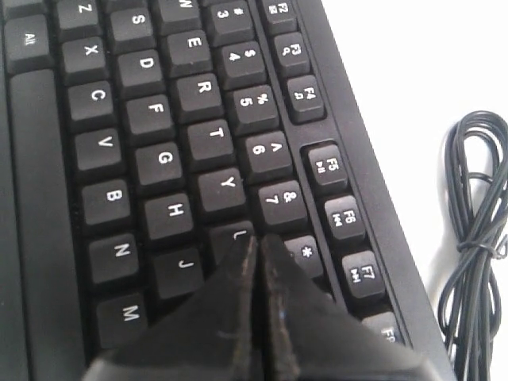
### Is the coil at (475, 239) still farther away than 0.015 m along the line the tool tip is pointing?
yes

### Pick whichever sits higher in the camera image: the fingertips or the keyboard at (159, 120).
the keyboard at (159, 120)

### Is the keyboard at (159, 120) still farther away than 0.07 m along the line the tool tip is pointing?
no

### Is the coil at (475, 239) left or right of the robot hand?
right

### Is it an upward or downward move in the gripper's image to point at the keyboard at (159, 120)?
up

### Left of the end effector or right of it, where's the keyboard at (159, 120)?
left

